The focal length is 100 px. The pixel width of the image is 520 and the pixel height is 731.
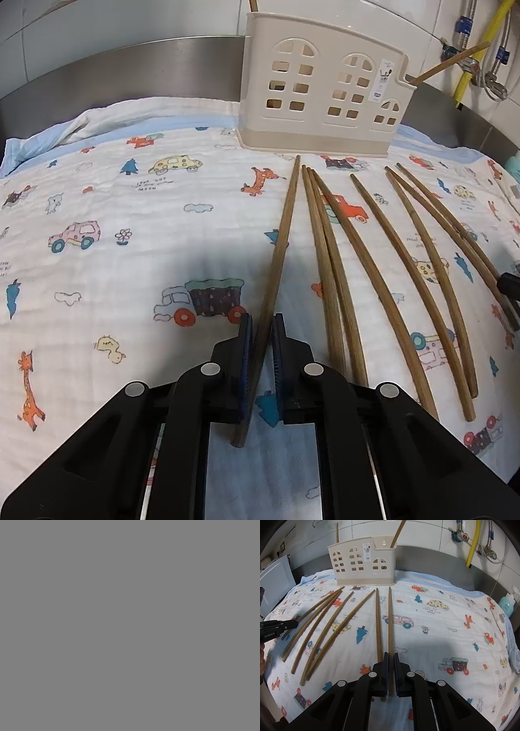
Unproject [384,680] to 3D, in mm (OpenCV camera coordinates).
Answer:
(-4, 37, 67)

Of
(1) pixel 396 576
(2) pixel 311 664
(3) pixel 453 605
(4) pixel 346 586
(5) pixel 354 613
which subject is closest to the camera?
(2) pixel 311 664

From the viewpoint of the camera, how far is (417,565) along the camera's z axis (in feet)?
0.961

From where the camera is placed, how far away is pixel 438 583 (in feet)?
0.936

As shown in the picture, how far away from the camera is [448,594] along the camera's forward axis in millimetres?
243

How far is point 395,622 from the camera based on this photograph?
6.80 inches

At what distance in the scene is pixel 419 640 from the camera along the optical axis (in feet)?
0.493

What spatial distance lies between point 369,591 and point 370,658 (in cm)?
17.4

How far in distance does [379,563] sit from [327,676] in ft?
0.856

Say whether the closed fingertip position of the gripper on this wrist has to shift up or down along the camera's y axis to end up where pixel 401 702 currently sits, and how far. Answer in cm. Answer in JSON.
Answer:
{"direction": "down", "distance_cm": 4.8}

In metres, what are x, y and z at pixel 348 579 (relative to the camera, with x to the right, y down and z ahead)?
(-0.125, -0.154, 0.253)

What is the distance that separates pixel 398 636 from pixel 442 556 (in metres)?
0.325

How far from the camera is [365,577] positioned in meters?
0.243

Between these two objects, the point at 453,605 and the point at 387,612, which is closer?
the point at 387,612

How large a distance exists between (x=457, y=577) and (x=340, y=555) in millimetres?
404

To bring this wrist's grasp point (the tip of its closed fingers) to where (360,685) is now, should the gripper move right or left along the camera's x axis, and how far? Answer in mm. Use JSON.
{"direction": "left", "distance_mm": 21}

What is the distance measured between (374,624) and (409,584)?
181mm

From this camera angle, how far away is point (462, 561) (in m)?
0.223

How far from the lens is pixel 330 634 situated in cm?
15.4

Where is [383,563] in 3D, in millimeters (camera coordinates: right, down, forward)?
(-17, -167, 210)

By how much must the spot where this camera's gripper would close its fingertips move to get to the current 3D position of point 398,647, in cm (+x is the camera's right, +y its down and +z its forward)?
(1.1, -1.2, 1.3)

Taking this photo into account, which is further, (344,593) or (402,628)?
(344,593)

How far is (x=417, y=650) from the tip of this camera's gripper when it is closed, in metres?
0.041

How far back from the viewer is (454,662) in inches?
4.87

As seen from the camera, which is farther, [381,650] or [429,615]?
[429,615]

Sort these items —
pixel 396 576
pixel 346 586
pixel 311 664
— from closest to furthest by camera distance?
pixel 311 664 → pixel 346 586 → pixel 396 576

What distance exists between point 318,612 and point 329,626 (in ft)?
0.231
